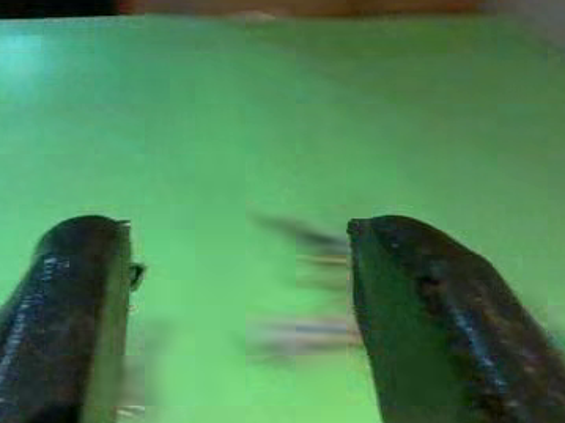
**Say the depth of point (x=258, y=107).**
46.8 centimeters

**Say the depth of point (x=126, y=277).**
8.7 centimeters

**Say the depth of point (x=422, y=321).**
7.6 centimeters

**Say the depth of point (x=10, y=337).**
6.2 centimeters

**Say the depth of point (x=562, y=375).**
6.6 centimeters

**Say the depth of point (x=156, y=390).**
25.8 centimeters

